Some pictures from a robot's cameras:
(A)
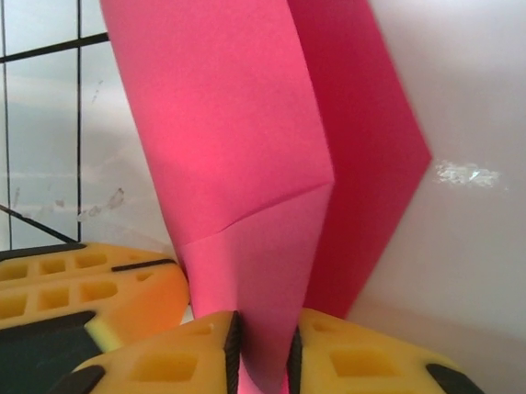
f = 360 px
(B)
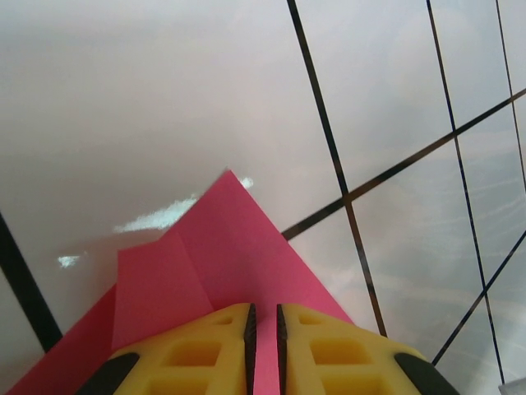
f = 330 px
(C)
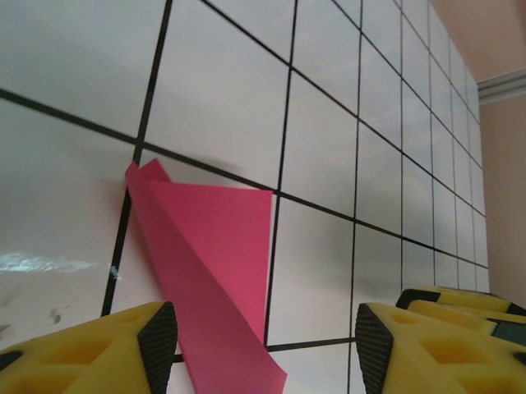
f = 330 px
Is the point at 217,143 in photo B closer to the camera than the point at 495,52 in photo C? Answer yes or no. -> Yes
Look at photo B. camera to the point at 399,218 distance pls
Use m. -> 0.146 meters
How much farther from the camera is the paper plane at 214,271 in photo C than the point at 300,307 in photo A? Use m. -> 0.070 meters
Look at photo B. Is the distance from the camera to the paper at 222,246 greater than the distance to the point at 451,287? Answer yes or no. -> No
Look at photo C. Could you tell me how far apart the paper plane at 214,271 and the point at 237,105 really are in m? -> 0.105 meters
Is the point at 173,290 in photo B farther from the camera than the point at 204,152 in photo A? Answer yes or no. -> No
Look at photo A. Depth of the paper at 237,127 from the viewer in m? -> 0.106 meters
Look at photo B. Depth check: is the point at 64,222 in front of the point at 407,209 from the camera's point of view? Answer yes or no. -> Yes
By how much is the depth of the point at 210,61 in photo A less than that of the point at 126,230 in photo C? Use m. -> 0.041 meters
